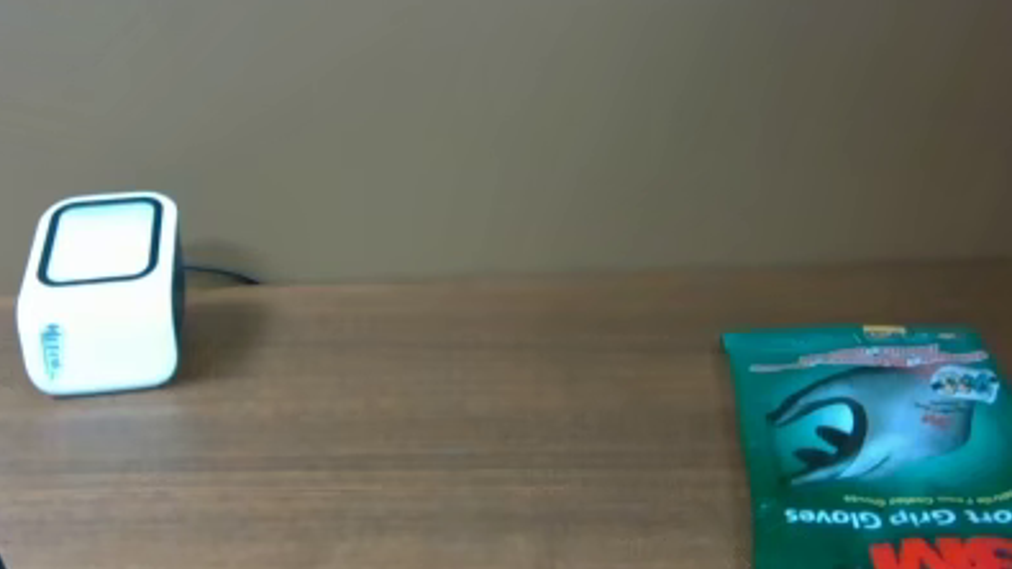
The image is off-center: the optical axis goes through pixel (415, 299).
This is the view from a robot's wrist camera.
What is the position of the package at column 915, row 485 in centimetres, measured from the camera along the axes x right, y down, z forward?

[22.7, 8.4, 37.3]

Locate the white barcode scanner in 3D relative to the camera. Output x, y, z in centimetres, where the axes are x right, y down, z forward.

[-18.5, -0.4, 49.0]

